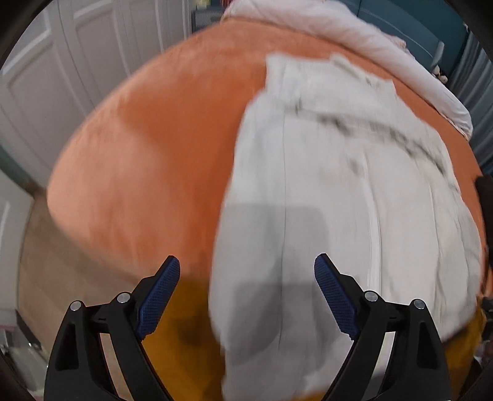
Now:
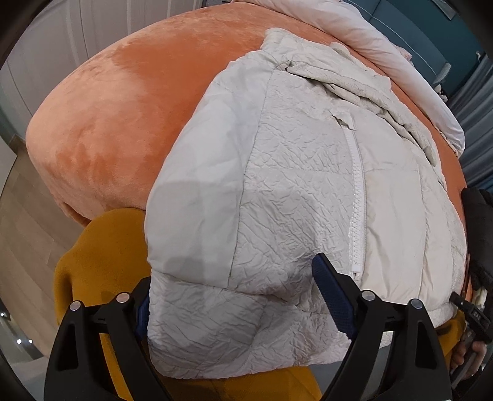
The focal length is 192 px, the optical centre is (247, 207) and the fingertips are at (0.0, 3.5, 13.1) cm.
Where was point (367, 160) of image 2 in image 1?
[381, 206]
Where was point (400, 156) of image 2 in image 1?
[412, 188]
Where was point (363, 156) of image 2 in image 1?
[377, 207]
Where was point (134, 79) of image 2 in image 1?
[148, 143]
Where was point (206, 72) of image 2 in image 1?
[219, 126]
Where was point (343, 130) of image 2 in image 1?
[358, 182]
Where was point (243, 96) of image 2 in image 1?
[265, 169]
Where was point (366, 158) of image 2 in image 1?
[380, 205]
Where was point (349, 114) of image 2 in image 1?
[363, 154]
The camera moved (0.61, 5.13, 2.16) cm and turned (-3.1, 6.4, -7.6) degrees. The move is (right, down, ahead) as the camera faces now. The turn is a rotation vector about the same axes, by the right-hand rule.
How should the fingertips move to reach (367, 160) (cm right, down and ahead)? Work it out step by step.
In image 1: (381, 206)
Lens distortion: too large to triangulate
Estimated depth ≈ 16.4 cm
Right of the camera ≈ 12.3 cm
Down from the camera ≈ -4.8 cm
Offset = (right, down, depth) - fingertips = (12.3, -4.8, 16.4) - (0.0, 3.5, 13.1) = (12.3, -8.3, 3.3) cm
Would the fingertips close on that exact spot? no
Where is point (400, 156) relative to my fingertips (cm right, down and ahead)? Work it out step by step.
In image 1: (412, 188)
Lens distortion: too large to triangulate
Estimated depth ≈ 18.4 cm
Right of the camera ≈ 19.9 cm
Down from the camera ≈ -6.6 cm
Offset = (right, down, depth) - fingertips = (19.9, -6.6, 18.4) - (0.0, 3.5, 13.1) = (19.9, -10.1, 5.3) cm
Would the fingertips close on that exact spot? no
